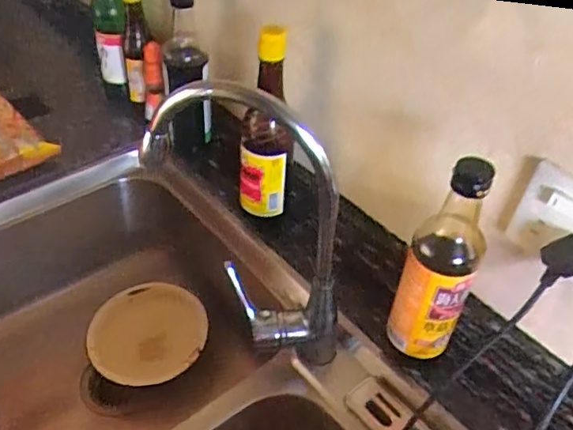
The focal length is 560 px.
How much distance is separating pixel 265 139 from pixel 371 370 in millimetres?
298

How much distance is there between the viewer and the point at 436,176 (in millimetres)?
610

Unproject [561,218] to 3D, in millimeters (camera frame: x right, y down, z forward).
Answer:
(227, 3, 474)

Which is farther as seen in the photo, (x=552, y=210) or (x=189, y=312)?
(x=189, y=312)

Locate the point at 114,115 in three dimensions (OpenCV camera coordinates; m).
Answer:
(-0.338, -0.197, 1.089)

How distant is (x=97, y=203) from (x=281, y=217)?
0.30 meters

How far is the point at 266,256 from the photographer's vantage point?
2.428 feet

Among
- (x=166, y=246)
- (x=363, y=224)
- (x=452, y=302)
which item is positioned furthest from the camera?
(x=166, y=246)

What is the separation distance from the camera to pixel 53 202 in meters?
0.78

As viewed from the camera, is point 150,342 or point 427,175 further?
point 150,342

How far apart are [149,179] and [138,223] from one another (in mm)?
72

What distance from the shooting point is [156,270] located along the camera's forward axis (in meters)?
0.88

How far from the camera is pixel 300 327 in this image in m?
0.59

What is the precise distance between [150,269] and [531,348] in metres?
0.56

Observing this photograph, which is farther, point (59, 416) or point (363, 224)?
point (59, 416)

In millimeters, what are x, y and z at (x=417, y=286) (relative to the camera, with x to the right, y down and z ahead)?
(120, 66, 520)

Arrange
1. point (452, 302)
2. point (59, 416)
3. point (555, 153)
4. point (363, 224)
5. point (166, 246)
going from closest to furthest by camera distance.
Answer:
point (555, 153), point (452, 302), point (363, 224), point (59, 416), point (166, 246)

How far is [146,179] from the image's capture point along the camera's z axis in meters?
0.85

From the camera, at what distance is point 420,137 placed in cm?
61.8

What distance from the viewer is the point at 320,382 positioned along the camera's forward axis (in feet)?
2.07

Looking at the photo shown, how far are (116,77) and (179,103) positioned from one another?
557 mm

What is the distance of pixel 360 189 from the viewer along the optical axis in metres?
0.68

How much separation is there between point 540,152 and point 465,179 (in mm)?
73
